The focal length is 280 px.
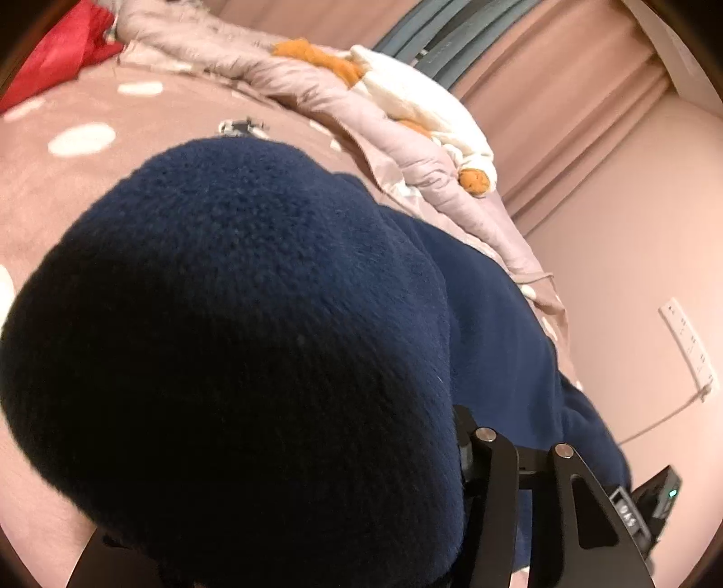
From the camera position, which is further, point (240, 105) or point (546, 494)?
point (240, 105)

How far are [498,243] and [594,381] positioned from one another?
2.455ft

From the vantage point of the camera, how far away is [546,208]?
1.174m

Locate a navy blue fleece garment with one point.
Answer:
(253, 344)

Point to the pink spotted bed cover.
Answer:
(91,149)

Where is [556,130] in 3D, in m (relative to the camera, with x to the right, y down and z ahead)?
(0.942, -0.862, 0.874)

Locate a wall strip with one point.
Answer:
[687, 344]

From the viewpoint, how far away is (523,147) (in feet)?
3.222

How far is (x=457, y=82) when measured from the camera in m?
0.830

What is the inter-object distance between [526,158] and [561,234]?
437 millimetres

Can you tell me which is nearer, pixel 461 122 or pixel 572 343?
pixel 461 122

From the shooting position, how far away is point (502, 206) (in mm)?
989

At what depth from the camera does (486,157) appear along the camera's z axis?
664mm

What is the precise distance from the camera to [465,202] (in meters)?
0.472

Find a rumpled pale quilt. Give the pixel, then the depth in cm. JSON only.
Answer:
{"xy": [362, 118], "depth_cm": 35.7}

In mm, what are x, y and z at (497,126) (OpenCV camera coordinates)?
(624, -831, 942)

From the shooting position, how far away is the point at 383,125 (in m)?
0.382

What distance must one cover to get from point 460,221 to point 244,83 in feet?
1.472

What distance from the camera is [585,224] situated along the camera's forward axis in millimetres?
1012

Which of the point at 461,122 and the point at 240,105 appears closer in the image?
the point at 240,105

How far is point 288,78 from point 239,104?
0.318 ft
